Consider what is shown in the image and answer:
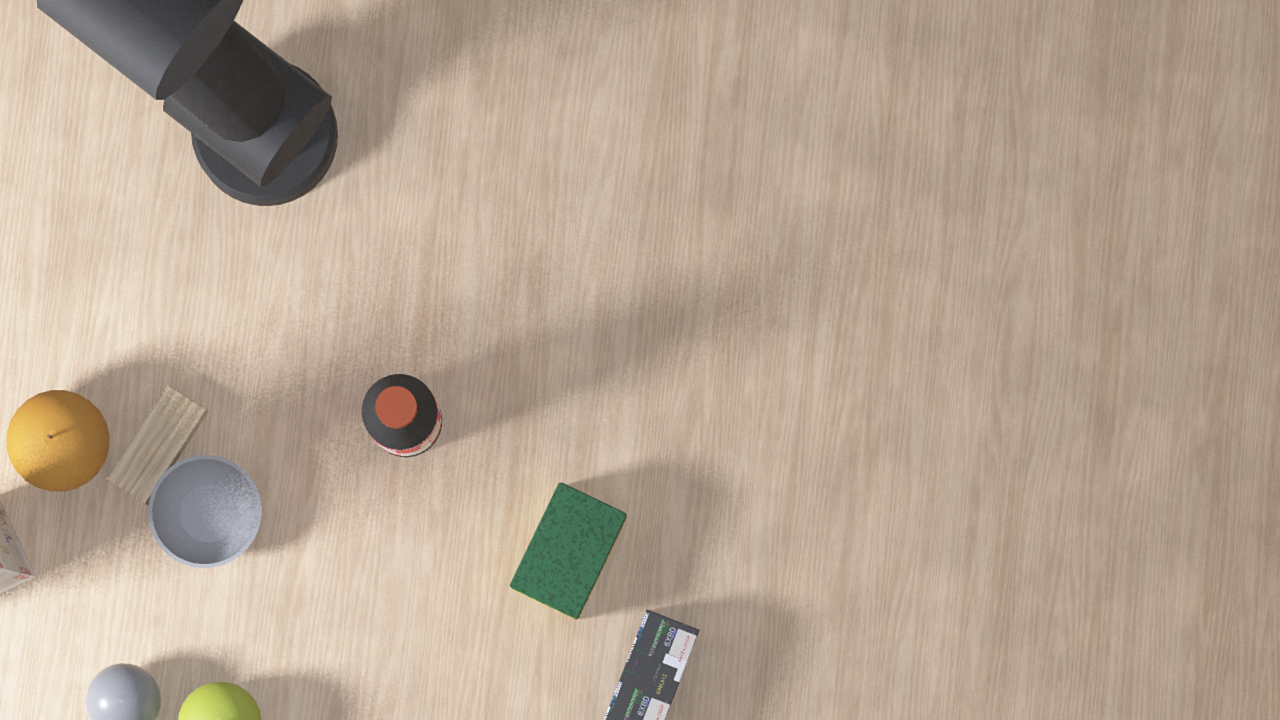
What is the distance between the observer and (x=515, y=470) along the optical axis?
8.983 ft

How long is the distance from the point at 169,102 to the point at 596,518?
447mm

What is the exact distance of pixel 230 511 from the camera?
272.9cm

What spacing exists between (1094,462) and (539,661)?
1.486ft

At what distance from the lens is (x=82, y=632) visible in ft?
8.934

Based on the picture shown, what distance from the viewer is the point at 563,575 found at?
268.9cm

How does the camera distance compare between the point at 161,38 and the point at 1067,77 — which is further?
the point at 1067,77

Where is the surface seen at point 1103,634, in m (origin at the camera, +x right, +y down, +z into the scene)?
(0.355, 0.210, 2.729)

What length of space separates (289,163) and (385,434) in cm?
21.4

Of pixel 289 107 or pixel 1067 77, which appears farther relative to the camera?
pixel 1067 77

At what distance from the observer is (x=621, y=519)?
8.838 feet

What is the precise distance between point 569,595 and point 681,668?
0.101 metres

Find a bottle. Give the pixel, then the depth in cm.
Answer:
(402, 415), 261.0 cm

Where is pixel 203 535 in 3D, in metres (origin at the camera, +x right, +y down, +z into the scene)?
(-0.334, 0.134, 2.727)

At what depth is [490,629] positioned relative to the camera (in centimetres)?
272.6

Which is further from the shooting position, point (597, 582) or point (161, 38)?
point (597, 582)

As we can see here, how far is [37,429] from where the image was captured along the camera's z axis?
8.753 feet

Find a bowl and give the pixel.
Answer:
(204, 511)

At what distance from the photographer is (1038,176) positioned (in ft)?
9.068
